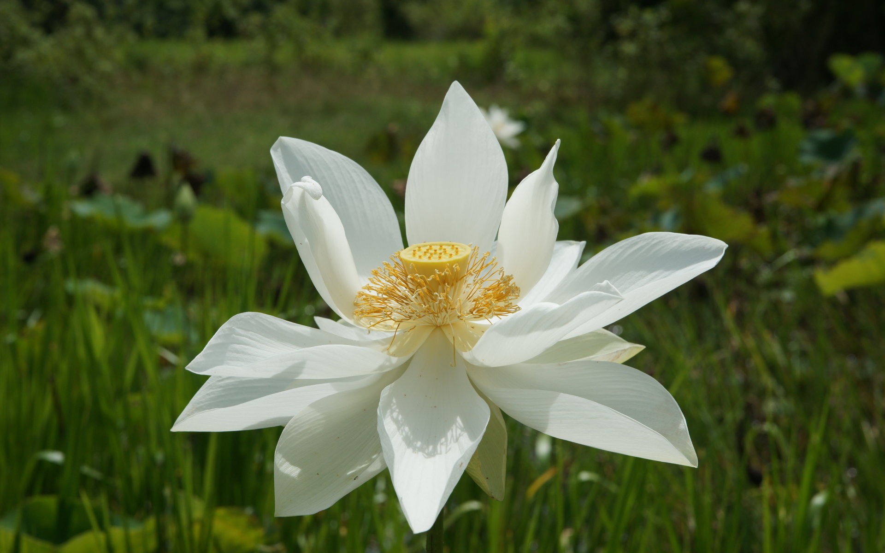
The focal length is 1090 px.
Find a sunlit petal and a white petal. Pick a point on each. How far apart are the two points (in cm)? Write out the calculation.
Sunlit petal: at (429, 430), depth ≈ 41.5 cm
White petal: at (592, 407), depth ≈ 39.4 cm
Gap in the image plane ≈ 6.0 cm
Depth gap = 41.5 - 39.4 = 2.1 cm
Straight-line distance = √(gap in the image plane² + depth gap²) = √(6.0² + 2.1²) = 6.4 cm
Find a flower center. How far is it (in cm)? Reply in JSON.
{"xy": [434, 287], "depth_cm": 46.7}
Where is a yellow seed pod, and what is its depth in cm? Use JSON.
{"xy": [435, 257], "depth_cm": 46.7}
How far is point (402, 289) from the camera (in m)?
0.484
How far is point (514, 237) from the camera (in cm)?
46.9
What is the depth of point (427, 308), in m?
0.467
